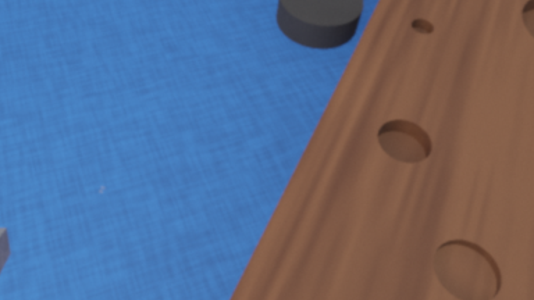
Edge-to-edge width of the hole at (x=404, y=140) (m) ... 0.017
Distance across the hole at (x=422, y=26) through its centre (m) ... 0.009
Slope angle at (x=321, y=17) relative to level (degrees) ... 1
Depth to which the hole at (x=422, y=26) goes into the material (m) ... 0.005
